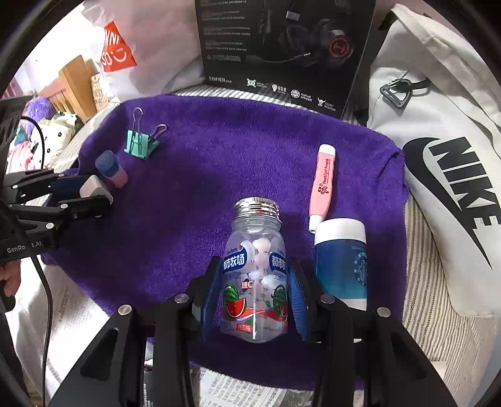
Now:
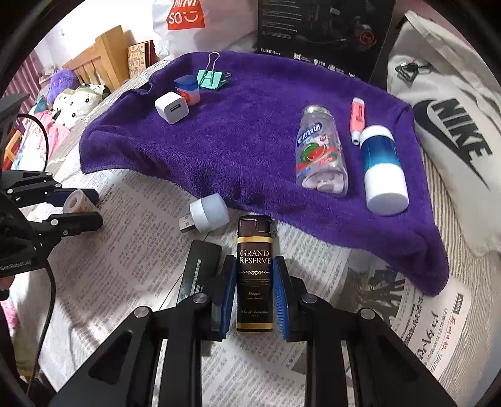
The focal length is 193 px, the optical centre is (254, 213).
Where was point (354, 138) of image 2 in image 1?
[312, 226]
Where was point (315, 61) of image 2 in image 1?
[274, 87]
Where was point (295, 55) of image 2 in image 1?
[249, 82]
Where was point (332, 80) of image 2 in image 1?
[290, 123]
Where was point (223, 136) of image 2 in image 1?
[148, 242]
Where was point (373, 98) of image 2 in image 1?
[349, 141]
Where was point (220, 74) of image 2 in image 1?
[147, 136]
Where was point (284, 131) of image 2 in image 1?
[216, 229]
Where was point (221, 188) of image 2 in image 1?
hidden
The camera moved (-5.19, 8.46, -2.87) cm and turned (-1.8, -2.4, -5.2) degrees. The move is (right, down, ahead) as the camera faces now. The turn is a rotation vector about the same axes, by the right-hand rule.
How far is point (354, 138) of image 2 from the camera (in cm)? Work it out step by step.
Match in image 1: (312, 226)
Lens distortion: too large to triangulate
Estimated depth ≈ 16.4 cm
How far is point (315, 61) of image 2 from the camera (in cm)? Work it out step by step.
Match in image 1: (274, 87)
Lens distortion: too large to triangulate
Estimated depth ≈ 23.8 cm
